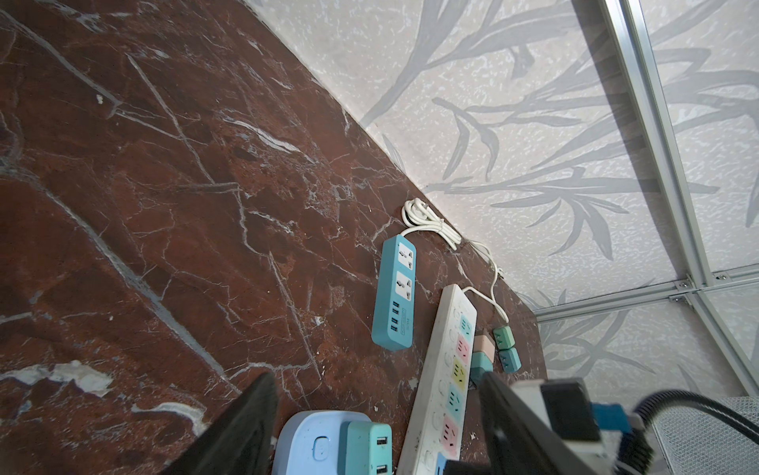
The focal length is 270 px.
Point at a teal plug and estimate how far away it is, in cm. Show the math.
Location: (370, 436)
Endpoints: (346, 447), (391, 447)
Apparent size = 391 − 346 = 45 px
Real size ≈ 4.0 cm
Depth = focal length × real size / apparent size = 270 × 4.0 / 45 = 24.0 cm
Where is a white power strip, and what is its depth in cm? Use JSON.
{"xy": [436, 424], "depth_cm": 34.6}
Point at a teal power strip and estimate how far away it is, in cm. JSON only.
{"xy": [393, 305], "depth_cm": 36.6}
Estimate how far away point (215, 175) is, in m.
0.286
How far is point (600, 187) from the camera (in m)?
0.568
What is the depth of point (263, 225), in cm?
30.4
